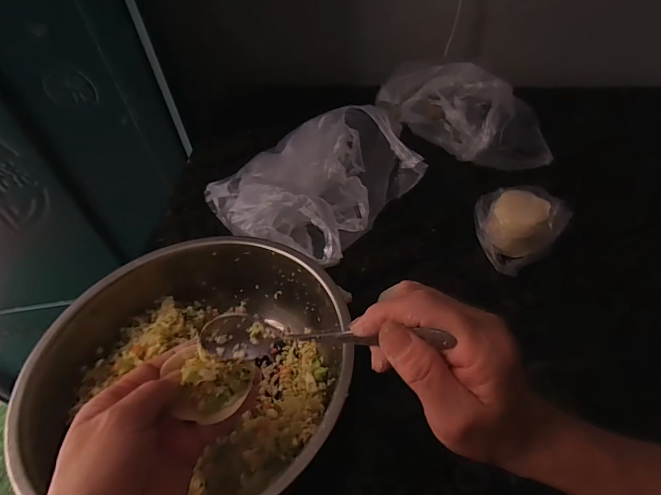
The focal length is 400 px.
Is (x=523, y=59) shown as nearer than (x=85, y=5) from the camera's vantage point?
No

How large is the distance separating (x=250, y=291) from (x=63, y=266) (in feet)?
1.902

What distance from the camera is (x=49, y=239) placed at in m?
0.788

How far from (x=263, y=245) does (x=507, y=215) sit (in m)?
0.272

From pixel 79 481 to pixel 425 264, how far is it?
0.368 meters

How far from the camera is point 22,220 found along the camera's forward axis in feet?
2.465

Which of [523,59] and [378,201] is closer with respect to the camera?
[378,201]

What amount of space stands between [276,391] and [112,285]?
0.182 metres

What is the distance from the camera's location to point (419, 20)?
0.725m

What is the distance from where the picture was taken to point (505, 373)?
0.186 metres

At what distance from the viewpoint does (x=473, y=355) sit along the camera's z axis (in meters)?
0.188

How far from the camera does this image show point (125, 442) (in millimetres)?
234

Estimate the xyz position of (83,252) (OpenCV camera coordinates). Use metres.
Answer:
(-0.466, 0.010, 0.816)

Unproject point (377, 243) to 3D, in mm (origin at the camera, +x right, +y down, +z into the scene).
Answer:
(61, -5, 503)

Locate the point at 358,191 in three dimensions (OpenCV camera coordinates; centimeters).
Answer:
(4.0, -7.5, 53.3)

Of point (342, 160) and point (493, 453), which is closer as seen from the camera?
point (493, 453)

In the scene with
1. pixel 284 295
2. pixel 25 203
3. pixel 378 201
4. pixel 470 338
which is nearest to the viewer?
pixel 470 338

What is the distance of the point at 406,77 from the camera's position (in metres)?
0.645

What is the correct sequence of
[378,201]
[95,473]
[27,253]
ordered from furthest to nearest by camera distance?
[27,253], [378,201], [95,473]

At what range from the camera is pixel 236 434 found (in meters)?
0.327

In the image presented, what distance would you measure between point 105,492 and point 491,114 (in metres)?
0.558

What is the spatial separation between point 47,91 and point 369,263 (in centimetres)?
51.3

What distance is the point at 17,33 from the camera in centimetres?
54.5
